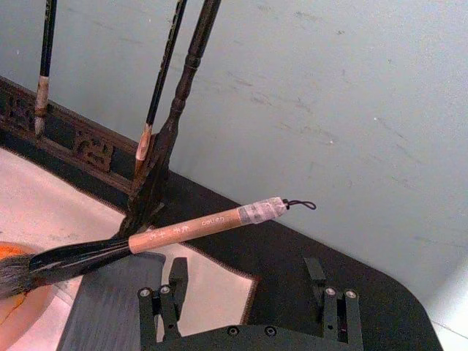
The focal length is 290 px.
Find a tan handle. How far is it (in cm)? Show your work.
Pixel: (265, 210)
Endpoints: (130, 246), (284, 205)
Size in the image = √((284 - 130)² + (246 - 205)²) = 159 px
True size ≈ 11.6 cm
Distance = focal length × true size / size in the image = 290 × 11.6 / 159 = 21.2 cm
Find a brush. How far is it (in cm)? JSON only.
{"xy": [23, 272], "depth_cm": 20.5}
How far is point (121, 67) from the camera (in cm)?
46.4
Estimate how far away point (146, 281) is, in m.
0.23
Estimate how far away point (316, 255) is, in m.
0.43
